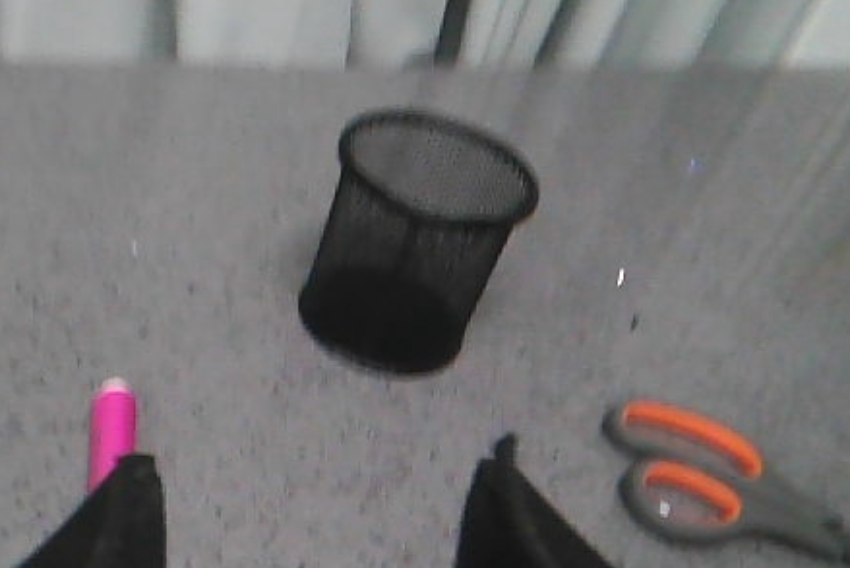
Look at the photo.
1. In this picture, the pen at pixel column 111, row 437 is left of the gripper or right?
left
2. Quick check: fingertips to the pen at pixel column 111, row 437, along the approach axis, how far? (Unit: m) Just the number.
0.210
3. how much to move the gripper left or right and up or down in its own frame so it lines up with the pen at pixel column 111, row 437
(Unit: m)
0.074 left; 0.116 down
